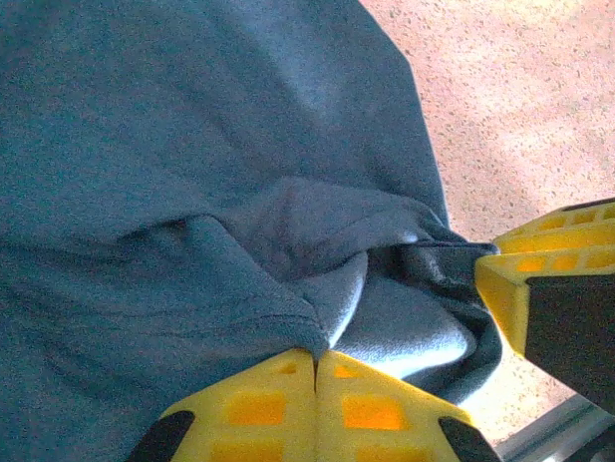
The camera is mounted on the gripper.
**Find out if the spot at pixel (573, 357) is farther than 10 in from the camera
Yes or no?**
No.

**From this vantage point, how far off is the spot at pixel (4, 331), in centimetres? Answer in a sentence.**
The estimated depth of the spot at pixel (4, 331) from the camera is 14.0 cm.

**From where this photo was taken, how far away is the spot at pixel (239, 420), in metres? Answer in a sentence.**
In camera coordinates, the spot at pixel (239, 420) has a depth of 0.072 m.

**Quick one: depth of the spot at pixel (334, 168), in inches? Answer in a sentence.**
From the lens, the spot at pixel (334, 168) is about 8.6 in away.

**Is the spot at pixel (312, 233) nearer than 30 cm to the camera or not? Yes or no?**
Yes.

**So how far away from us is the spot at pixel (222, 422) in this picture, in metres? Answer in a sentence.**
The spot at pixel (222, 422) is at a depth of 0.063 m.

